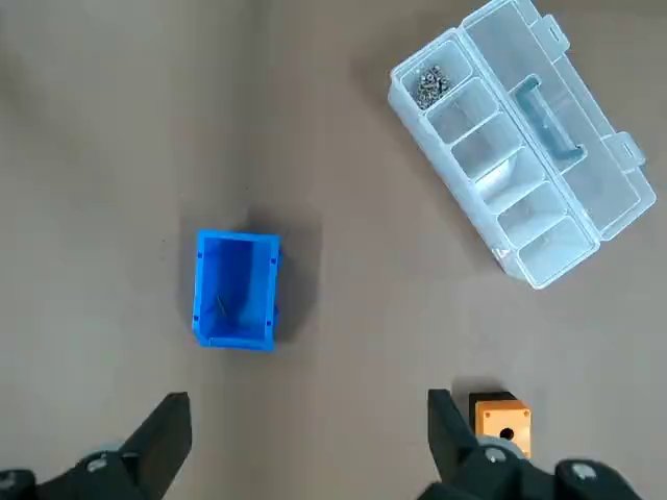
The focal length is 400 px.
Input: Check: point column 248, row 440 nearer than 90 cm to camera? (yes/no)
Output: Yes.
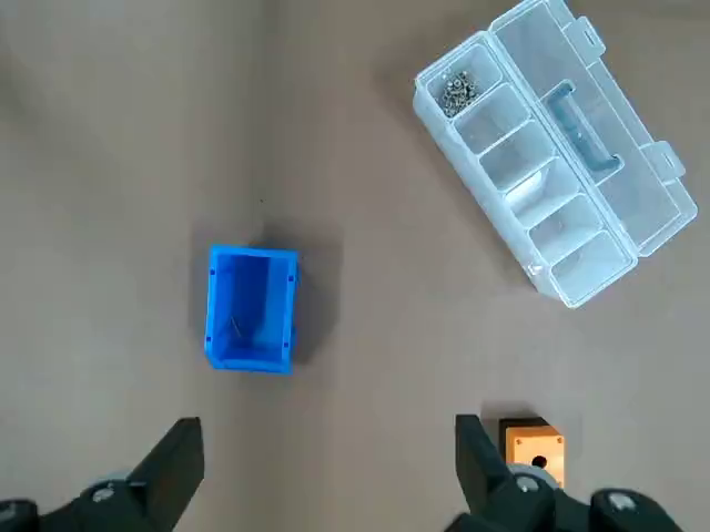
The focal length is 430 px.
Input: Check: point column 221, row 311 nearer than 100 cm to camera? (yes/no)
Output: Yes.
